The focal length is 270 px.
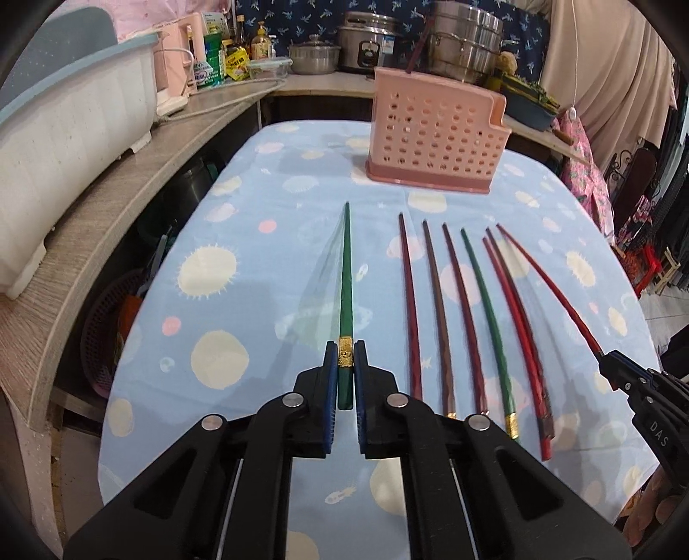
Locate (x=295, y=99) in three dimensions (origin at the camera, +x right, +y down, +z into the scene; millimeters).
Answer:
(-145, -521, 631)

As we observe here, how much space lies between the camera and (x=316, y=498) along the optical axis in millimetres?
124

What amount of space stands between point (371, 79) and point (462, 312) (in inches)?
33.03

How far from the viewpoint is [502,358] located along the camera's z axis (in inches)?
7.27

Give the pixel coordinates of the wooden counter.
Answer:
(86,224)

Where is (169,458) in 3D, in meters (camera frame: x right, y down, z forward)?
(-0.044, 0.045, 0.044)

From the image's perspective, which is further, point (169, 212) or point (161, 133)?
point (169, 212)

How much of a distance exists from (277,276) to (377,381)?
6.35 inches

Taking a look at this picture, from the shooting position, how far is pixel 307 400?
0.077 meters

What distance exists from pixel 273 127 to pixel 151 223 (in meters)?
0.344

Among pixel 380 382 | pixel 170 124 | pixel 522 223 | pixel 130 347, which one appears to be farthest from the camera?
pixel 170 124

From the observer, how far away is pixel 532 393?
0.167m

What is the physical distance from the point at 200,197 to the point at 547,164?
46.18 inches

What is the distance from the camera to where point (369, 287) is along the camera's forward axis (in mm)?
226

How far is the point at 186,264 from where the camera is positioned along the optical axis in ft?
0.756

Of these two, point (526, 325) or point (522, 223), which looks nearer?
point (526, 325)

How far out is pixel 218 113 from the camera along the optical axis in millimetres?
354

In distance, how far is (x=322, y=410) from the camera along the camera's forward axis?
74 millimetres
